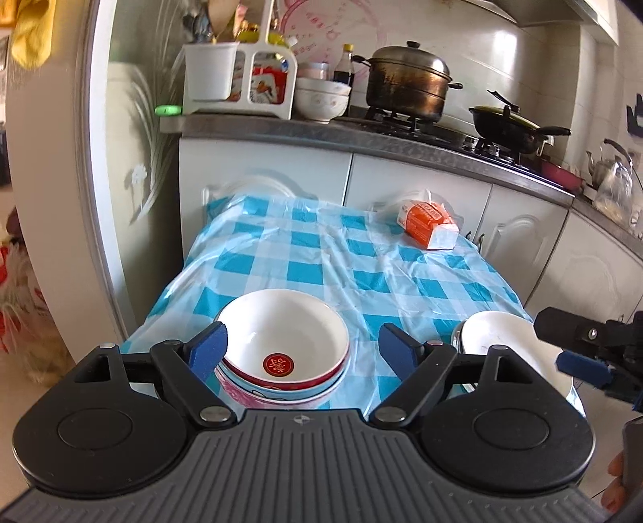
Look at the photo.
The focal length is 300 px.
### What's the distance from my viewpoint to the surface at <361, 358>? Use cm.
31.7 centimetres

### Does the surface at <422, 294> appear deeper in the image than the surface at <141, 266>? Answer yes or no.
no

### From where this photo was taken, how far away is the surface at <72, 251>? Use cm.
42.3 centimetres

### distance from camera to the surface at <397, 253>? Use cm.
55.0 centimetres

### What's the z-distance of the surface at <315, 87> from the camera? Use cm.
54.0 centimetres

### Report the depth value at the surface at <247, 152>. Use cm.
60.7 centimetres

